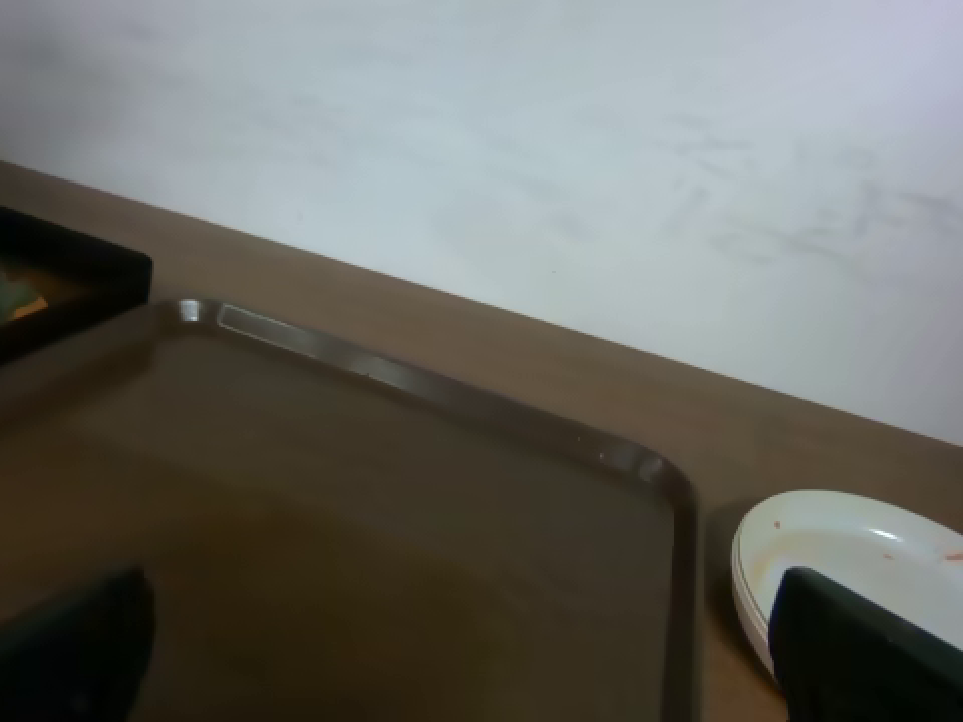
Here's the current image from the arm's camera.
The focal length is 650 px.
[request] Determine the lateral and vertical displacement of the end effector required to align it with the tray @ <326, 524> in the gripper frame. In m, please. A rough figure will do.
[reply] Left by 0.07 m; down by 0.15 m
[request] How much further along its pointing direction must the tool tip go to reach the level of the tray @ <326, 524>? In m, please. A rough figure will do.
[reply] About 0.21 m
